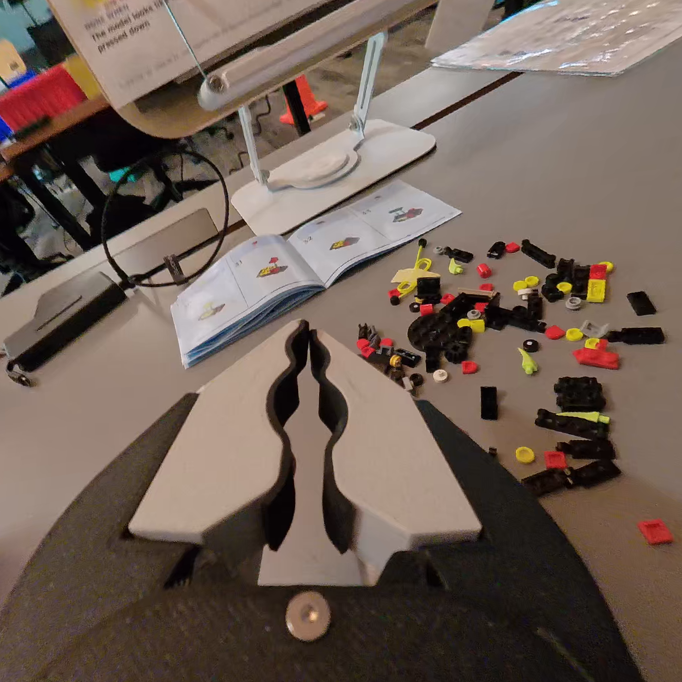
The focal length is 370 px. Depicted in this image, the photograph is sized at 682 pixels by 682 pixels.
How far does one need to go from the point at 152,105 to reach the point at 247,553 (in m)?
0.338

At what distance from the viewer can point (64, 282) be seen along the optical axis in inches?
19.16

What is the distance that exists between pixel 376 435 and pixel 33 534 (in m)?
0.279

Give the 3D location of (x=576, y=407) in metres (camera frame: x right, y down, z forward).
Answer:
(0.114, 0.033, 0.189)

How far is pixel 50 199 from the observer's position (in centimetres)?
158.7

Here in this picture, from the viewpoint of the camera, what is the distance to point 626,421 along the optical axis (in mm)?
183

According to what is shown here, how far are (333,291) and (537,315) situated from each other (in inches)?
5.86

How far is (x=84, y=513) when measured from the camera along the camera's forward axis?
62 mm

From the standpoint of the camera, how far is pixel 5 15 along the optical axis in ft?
11.479

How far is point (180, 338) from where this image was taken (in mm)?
320

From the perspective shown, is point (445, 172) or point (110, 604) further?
point (445, 172)

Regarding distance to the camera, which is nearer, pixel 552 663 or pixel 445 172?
pixel 552 663

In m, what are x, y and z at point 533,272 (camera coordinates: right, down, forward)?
(0.128, -0.045, 0.264)

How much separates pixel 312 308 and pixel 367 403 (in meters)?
0.217

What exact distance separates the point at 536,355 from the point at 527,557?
179 mm

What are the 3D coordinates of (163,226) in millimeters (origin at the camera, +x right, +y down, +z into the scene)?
(-248, -157, 509)

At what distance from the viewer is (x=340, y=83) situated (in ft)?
10.777

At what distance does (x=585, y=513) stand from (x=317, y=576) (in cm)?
12.1

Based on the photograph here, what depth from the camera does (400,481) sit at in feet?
0.239

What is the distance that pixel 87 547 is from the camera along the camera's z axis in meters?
0.057
